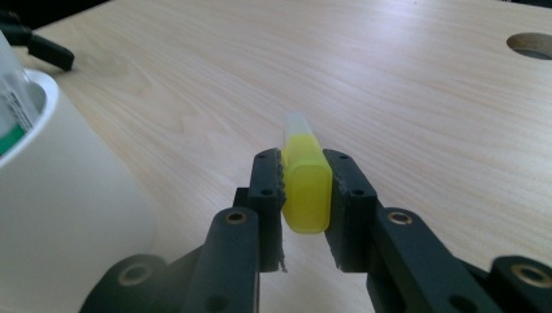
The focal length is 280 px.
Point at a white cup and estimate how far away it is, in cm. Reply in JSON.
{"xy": [59, 215], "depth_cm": 10.9}
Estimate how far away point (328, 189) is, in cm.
8.8
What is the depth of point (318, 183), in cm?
8.8
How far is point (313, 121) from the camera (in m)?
0.224
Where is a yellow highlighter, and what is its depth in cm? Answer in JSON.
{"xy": [303, 176], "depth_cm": 8.8}
